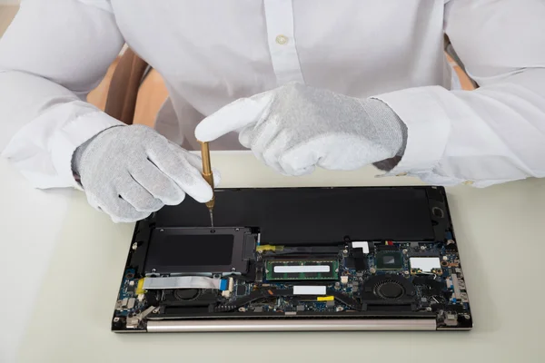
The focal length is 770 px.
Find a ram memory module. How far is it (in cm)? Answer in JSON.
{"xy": [302, 269], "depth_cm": 75.2}
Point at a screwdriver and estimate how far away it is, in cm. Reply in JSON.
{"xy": [208, 179], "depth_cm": 76.9}
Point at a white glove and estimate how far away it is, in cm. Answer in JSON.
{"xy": [310, 129], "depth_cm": 72.7}
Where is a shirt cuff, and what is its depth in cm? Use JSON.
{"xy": [421, 126], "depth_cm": 75.7}
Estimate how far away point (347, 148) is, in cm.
74.2
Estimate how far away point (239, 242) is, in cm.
77.7
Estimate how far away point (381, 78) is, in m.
0.978
